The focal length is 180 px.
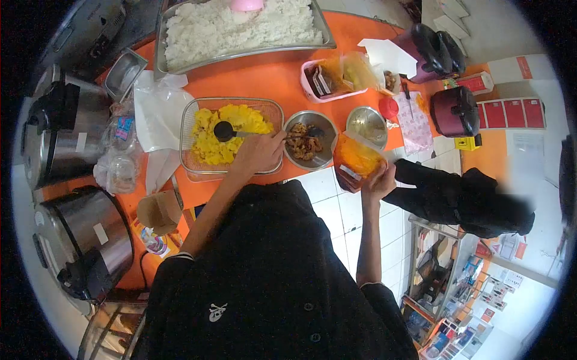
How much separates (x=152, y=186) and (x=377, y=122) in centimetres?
80.0

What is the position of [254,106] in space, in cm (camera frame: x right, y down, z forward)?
(-11.1, -22.0, 50.2)

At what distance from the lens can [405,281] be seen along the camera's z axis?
2024 millimetres

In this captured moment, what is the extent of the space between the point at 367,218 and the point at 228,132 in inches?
16.99

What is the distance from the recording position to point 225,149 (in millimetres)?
511

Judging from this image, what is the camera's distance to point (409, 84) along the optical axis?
653 mm

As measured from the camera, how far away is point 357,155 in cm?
36.1

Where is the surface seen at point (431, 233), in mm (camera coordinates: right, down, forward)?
(1721, 646, 1729)

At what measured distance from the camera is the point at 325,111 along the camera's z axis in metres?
0.59

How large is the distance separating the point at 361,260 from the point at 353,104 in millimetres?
520

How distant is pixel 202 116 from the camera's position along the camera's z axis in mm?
478

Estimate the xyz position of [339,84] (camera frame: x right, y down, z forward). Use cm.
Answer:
(14.3, -29.6, 49.3)

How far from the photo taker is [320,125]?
0.57 meters

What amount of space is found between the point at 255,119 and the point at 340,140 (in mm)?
272

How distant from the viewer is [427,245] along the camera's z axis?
1.76 m

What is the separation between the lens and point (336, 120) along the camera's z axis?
596 millimetres

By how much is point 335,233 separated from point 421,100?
134.6cm
